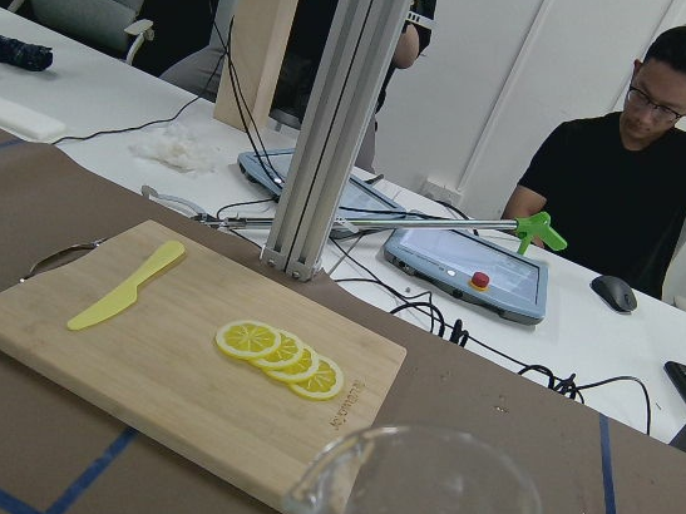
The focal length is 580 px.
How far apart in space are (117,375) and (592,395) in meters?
0.696

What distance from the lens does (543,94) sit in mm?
2319

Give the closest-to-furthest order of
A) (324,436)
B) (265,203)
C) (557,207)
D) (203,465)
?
(203,465)
(324,436)
(265,203)
(557,207)

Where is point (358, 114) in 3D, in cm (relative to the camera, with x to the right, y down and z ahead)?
(1.5, -14.3, 58.4)

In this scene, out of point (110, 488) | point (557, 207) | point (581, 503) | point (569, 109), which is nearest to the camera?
point (110, 488)

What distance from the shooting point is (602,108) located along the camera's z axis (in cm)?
227.4

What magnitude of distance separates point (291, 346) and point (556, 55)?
2.109 metres

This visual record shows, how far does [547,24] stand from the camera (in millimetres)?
2215

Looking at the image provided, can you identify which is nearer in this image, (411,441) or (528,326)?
(411,441)

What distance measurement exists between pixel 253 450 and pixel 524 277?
76.0 cm

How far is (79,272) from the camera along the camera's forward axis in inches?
21.81

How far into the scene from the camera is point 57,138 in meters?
1.032

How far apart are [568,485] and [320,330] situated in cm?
28.1

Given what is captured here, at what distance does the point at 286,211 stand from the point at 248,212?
376 mm

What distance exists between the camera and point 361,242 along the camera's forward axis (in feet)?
3.454

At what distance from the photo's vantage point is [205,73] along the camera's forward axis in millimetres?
1512

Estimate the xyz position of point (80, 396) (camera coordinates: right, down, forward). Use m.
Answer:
(-0.203, 0.109, 0.454)

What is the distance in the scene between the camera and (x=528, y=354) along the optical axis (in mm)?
909

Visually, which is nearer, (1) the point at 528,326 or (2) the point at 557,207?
(1) the point at 528,326

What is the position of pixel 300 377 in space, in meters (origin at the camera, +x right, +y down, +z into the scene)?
(-0.038, 0.107, 0.513)

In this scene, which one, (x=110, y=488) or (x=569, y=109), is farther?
(x=569, y=109)

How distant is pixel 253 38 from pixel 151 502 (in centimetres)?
106.6

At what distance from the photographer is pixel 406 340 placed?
2.147ft
